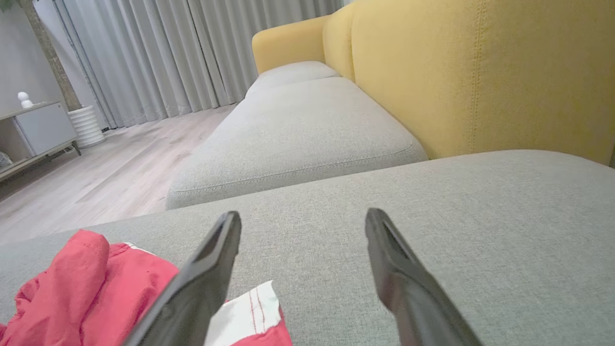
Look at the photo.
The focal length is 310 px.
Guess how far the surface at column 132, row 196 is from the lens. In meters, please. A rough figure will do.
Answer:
1.6 m
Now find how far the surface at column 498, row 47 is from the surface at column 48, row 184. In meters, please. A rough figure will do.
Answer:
2.7 m
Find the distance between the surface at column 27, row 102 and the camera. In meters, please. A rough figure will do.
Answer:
2.5 m
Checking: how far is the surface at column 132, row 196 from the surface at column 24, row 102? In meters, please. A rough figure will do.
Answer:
1.8 m
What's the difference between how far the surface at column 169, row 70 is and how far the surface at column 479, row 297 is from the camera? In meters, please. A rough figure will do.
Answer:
3.3 m
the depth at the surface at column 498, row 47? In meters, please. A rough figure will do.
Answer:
0.5 m
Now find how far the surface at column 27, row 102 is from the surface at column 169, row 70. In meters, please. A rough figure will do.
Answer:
1.4 m
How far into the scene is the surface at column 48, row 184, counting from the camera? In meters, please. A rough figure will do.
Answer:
2.1 m
